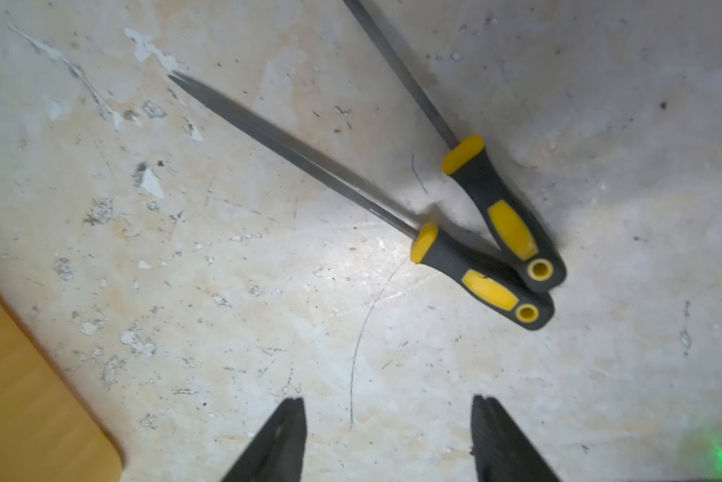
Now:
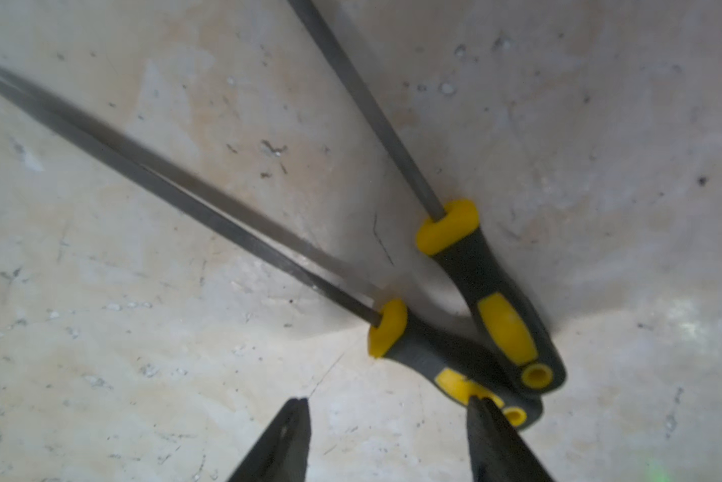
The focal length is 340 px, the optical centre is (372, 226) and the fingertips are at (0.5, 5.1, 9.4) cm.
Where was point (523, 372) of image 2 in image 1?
[528, 266]
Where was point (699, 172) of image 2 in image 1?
[659, 98]
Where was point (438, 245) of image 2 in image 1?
[455, 166]
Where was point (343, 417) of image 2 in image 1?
[396, 332]
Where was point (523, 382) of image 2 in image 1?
[529, 275]
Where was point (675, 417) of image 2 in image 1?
[689, 333]
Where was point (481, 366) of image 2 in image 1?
[497, 269]
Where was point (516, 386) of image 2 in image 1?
[526, 281]
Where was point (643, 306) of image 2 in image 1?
[635, 220]
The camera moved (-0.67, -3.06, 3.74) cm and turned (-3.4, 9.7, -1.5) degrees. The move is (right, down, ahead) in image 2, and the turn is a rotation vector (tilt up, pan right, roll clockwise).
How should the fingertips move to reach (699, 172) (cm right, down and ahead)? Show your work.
Match in image 1: (659, 98)
Lens distortion: small
With the camera's turn undone = (659, 98) rotated by (3.4, -9.7, 1.5) degrees = (580, 97)
Parallax in x = 580 - 699 = -119 px
Pixels from centre = 580 - 372 = 208 px
Depth = (focal length * move right - pixels from centre * move ahead) / parallax = (340 * (-0.67) - 208 * 3.74) / (-119) = (-227.8 - 777.92) / (-119) = -1005.72 / (-119) = 8.5 cm
Right of the camera = (x - centre x) * depth / focal length = (699 - 372) * 8.5 / 340 = 8.2 cm
Down from the camera = (y - centre y) * depth / focal length = (172 - 226) * 8.5 / 340 = -1.4 cm
From the fingertips = (right, down, depth) - fingertips = (8.2, -1.4, 8.5) - (0.5, 5.1, 9.4) = (7.7, -6.5, -0.9) cm
Between the fingers? no
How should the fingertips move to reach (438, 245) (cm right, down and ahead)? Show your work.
Match in image 1: (455, 166)
Lens distortion: small, but non-square pixels can throw off triangulation
Depth ~ 8.8 cm
Right of the camera = (x - centre x) * depth / focal length = (438 - 372) * 8.8 / 340 = 1.7 cm
Down from the camera = (y - centre y) * depth / focal length = (245 - 226) * 8.8 / 340 = 0.5 cm
From the fingertips = (right, down, depth) - fingertips = (1.7, 0.5, 8.8) - (0.5, 5.1, 9.4) = (1.2, -4.6, -0.6) cm
Between the fingers? no
